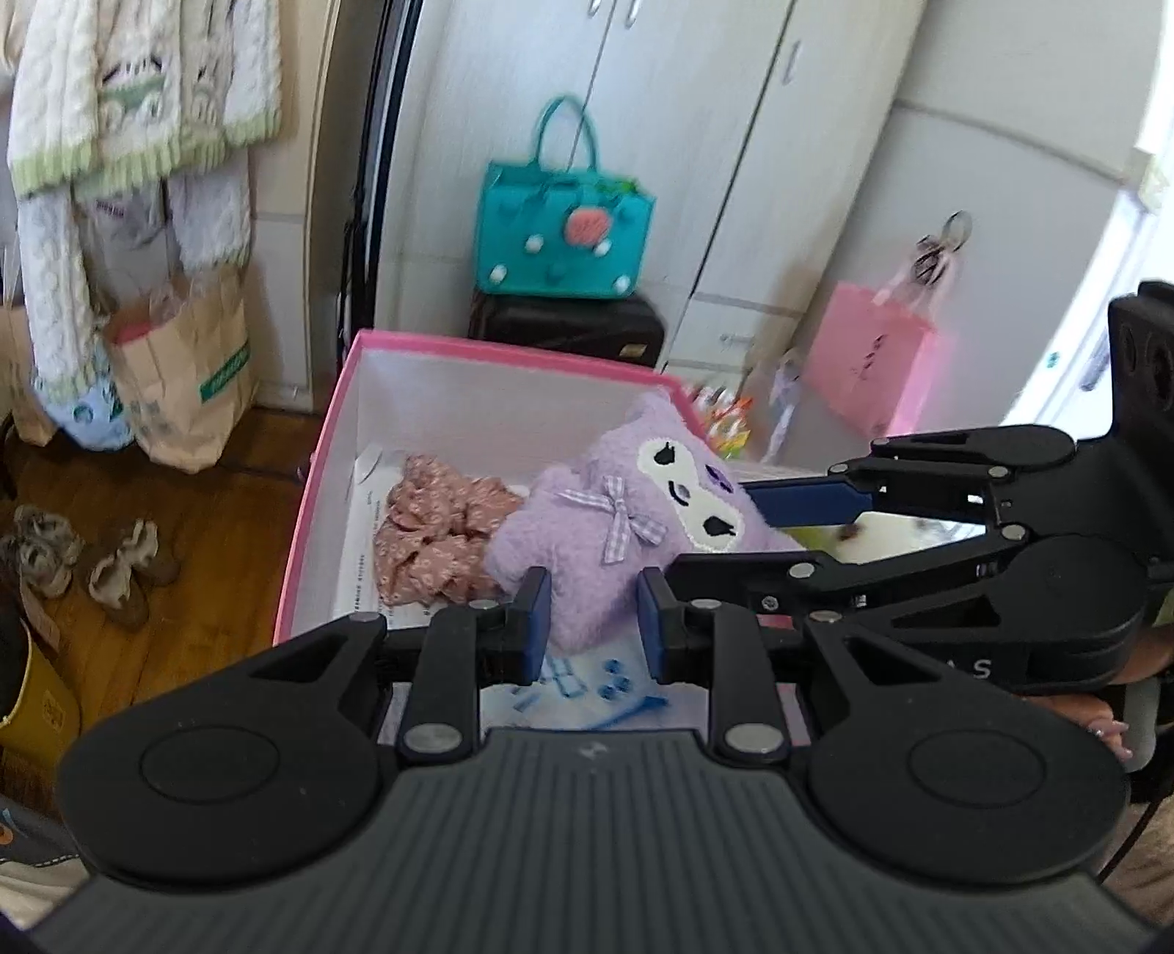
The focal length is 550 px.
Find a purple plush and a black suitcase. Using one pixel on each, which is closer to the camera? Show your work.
Purple plush: pixel (650, 494), depth ≈ 18.0 cm
Black suitcase: pixel (625, 329), depth ≈ 98.9 cm
Compare the depths: 18.0 < 98.9
Closer to the camera: purple plush
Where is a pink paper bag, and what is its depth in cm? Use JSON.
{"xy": [874, 359], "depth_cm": 100.8}
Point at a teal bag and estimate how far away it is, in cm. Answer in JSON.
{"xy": [569, 233], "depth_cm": 86.0}
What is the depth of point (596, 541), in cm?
16.7
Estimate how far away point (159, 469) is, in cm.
101.4
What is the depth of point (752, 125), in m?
0.968
